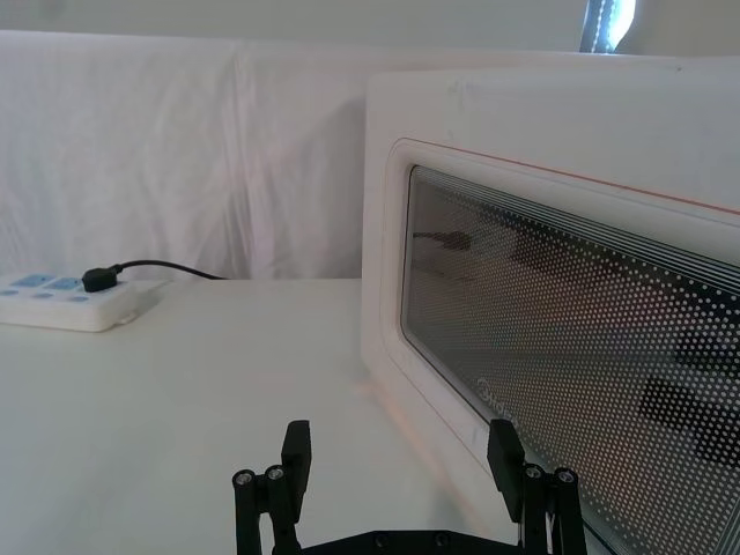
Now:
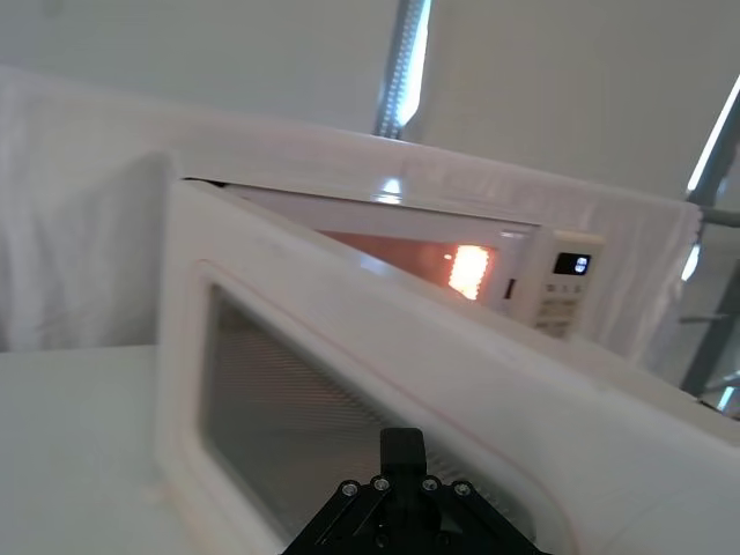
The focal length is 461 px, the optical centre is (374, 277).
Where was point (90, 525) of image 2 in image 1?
[312, 401]
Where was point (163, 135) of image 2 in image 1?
[365, 77]
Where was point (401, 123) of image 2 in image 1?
[616, 40]
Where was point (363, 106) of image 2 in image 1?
[568, 28]
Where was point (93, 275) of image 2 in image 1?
[311, 215]
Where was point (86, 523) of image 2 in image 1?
[308, 399]
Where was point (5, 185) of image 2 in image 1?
[245, 138]
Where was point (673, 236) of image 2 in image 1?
out of view
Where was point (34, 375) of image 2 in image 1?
[269, 293]
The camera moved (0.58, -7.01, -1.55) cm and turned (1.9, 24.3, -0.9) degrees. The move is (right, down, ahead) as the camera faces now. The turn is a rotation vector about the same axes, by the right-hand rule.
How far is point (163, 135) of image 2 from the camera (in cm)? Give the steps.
Match in image 1: (365, 77)
Lens distortion: small
Corrected for the turn = (365, 77) rotated by (-1.9, -24.3, 0.9) degrees = (160, 74)
Shift in y = 74 - 135 = -61 px
Pixels from centre = 74 - 277 = -203 px
Depth = (focal length * move down - pixels from centre * move ahead) / shift = (461 * (-7.01) - (-203) * (-1.55)) / (-61) = (-3231.61 - 314.65) / (-61) = -3546.26 / (-61) = 58.1 cm
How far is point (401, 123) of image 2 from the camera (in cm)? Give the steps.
Match in image 1: (616, 40)
Lens distortion: small
Corrected for the turn = (616, 40) rotated by (-1.9, -24.3, 0.9) degrees = (403, 86)
Shift in y = 86 - 123 = -37 px
Pixels from centre = 86 - 277 = -191 px
Depth = (focal length * move down - pixels from centre * move ahead) / shift = (461 * (-7.01) - (-191) * (-1.55)) / (-37) = (-3231.61 - 296.05) / (-37) = -3527.66 / (-37) = 95.3 cm
